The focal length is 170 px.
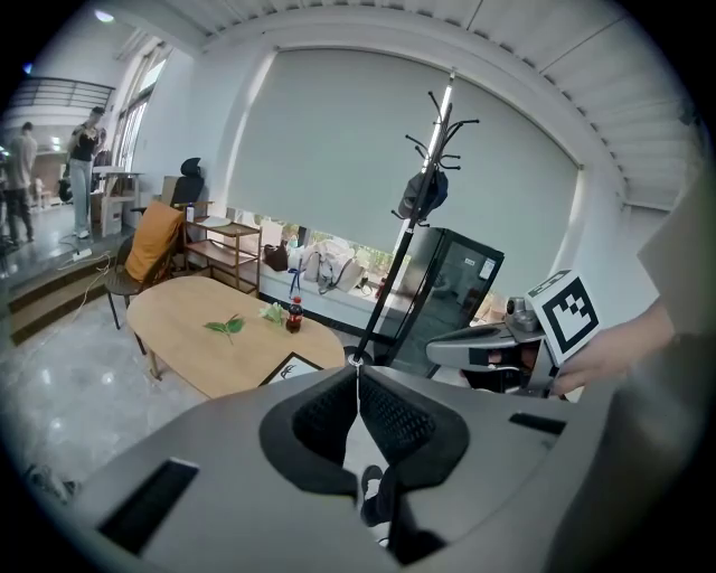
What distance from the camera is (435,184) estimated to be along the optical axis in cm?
75.4

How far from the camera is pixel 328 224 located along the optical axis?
4.671ft

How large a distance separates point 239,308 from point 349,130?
1.528m

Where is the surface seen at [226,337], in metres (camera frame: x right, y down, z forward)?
(-0.498, 0.204, 0.534)

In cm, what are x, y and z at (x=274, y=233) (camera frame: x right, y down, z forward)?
(-95.1, -57.6, 178.5)

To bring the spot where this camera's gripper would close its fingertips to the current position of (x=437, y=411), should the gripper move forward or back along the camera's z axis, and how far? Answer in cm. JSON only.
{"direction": "back", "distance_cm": 4.9}

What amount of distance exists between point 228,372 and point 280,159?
64.98 inches

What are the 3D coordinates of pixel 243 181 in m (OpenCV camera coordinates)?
(-1.130, -1.005, 1.339)

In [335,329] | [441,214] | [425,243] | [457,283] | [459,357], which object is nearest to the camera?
[459,357]

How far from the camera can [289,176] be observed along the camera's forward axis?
51.19 inches

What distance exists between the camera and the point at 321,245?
1.351 m

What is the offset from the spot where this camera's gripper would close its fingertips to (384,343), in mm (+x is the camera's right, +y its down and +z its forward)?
(189, 393, 1115)

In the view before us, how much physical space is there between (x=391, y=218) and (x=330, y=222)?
1.698 feet

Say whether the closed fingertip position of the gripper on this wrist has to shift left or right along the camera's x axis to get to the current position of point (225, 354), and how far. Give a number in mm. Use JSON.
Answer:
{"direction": "left", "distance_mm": 462}

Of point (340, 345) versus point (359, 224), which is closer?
point (340, 345)

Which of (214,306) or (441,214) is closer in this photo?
(214,306)

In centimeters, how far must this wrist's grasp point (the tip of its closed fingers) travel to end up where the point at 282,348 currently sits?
60.1

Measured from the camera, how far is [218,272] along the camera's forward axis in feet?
4.796

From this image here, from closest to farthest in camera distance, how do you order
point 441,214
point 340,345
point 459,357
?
point 459,357 < point 340,345 < point 441,214

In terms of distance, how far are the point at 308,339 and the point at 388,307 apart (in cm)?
87.9

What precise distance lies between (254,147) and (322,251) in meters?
1.271

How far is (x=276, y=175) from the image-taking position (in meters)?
1.303

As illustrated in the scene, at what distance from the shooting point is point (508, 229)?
1.253 m

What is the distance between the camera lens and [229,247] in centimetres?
129.6

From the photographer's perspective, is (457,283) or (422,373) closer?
(457,283)

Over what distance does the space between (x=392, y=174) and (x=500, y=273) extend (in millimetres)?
1414

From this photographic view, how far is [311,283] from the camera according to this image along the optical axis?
4.573ft
